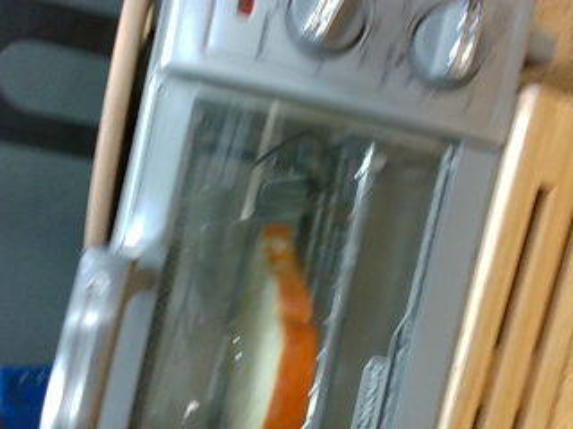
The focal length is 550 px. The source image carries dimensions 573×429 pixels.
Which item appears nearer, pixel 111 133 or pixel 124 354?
pixel 124 354

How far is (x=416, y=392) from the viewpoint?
0.288 metres

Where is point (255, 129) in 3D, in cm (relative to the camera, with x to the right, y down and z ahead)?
(-2.1, -4.3, 27.6)

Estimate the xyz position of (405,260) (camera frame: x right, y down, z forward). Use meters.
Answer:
(0.058, 0.025, 0.289)

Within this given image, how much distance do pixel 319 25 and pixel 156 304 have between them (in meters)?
0.158

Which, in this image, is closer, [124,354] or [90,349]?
[90,349]

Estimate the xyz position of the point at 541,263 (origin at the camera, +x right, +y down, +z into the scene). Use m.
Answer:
(0.129, 0.026, 0.289)

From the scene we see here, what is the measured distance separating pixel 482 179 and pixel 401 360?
0.340ft

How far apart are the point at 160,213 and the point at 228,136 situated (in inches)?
2.02

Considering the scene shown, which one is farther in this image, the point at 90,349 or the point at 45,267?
the point at 45,267

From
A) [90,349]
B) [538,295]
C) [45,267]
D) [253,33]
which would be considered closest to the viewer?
[90,349]

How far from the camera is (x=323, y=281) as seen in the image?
29.6cm

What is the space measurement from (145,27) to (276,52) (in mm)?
88

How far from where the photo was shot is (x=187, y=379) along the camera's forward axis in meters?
0.304

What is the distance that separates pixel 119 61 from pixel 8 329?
427mm

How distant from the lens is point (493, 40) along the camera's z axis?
0.275 metres

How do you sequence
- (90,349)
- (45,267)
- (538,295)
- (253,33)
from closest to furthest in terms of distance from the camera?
1. (90,349)
2. (253,33)
3. (538,295)
4. (45,267)

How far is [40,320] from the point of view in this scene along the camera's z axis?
60.6 cm

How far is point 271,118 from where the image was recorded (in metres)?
0.273

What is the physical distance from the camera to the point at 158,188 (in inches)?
10.63

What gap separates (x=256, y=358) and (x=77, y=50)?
263 mm

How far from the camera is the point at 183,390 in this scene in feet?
0.996

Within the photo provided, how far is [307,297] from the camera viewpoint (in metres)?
0.299
